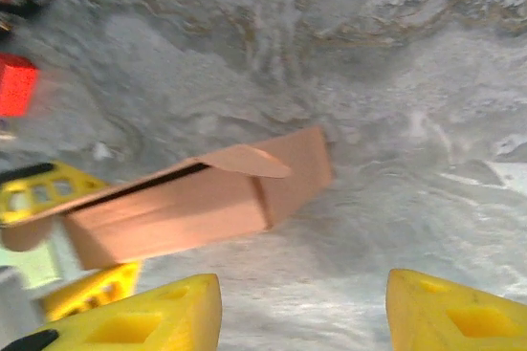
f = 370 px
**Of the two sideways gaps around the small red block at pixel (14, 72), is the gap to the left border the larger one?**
no

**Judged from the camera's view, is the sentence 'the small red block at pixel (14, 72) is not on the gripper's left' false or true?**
false

